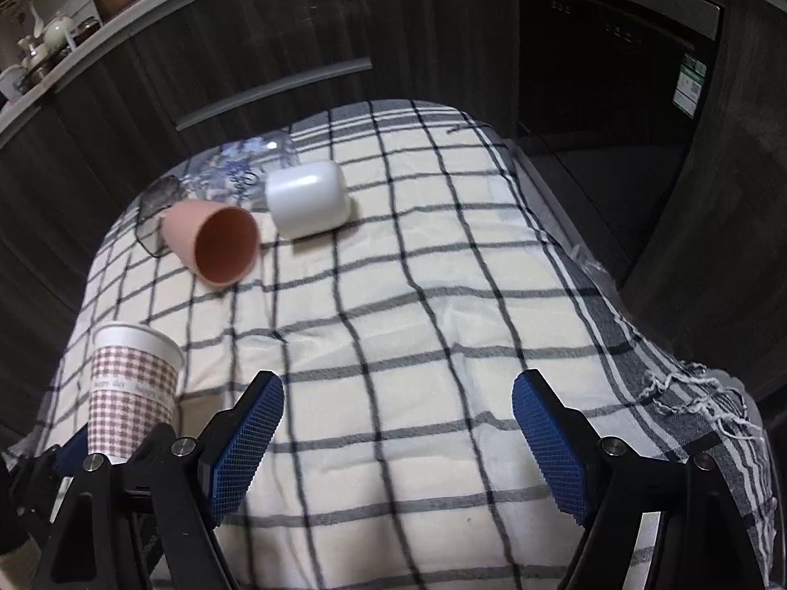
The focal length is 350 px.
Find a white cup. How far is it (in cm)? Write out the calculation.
Pixel: (308, 200)
Endpoints: (268, 208), (346, 189)
Size in the image = √((346 - 268)² + (208 - 189)²) = 80 px
True size ≈ 6.9 cm
Distance = focal length × true size / size in the image = 350 × 6.9 / 80 = 30.2 cm
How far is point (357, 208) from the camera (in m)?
0.340
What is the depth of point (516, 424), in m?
0.196
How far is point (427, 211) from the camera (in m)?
0.322
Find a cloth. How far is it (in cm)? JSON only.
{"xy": [400, 503], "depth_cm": 18.1}
